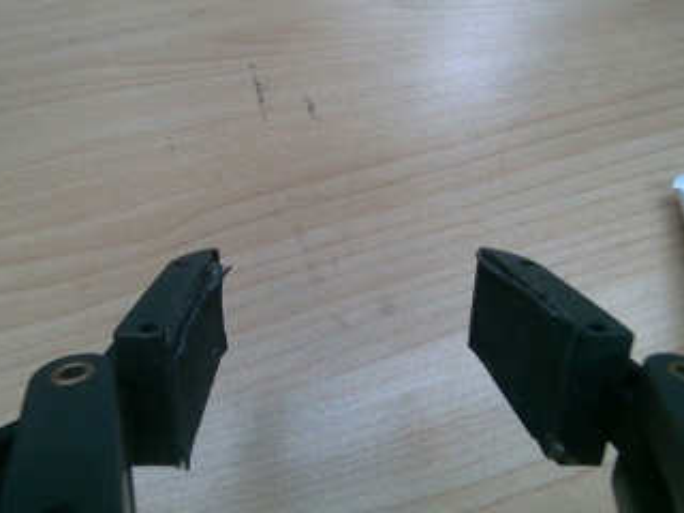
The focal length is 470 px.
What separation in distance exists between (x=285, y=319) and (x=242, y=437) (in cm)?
3.9

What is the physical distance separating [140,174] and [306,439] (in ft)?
0.412

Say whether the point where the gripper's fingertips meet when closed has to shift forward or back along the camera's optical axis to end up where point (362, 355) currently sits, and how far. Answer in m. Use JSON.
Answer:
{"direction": "forward", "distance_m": 0.034}

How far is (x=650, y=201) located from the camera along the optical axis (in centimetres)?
18.3

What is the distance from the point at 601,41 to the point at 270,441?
0.777 feet

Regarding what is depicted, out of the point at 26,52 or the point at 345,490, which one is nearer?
the point at 345,490

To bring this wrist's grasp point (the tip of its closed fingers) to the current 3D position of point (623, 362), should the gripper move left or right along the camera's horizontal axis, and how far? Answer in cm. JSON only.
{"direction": "right", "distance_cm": 4.1}

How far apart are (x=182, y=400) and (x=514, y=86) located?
0.664 feet

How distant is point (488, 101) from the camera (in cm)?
21.1

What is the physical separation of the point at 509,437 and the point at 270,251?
96 millimetres

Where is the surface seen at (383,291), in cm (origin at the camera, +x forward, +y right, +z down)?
(16.0, 1.4, 1.2)

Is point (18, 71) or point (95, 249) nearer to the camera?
point (95, 249)

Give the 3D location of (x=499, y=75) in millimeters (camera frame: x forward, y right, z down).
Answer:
(220, 72, -83)

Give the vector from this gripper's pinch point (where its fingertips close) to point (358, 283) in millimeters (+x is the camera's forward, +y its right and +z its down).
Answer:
(48, 6, 2)

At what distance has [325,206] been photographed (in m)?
0.179

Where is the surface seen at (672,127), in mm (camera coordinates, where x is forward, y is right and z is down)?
(204, 136, -54)

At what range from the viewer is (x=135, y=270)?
16.2cm

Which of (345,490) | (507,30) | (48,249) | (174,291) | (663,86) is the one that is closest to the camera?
(174,291)

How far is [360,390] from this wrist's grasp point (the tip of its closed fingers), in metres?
0.044

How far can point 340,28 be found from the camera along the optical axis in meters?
0.239

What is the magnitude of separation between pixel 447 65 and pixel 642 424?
195 millimetres

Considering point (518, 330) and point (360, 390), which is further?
point (360, 390)

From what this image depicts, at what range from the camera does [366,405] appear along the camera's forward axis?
0.140 metres

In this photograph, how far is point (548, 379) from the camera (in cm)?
7.6

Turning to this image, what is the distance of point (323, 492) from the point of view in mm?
127

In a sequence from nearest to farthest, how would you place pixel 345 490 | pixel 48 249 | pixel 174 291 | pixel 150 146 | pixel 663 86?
pixel 174 291 → pixel 345 490 → pixel 48 249 → pixel 150 146 → pixel 663 86

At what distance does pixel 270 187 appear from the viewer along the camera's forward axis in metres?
0.183
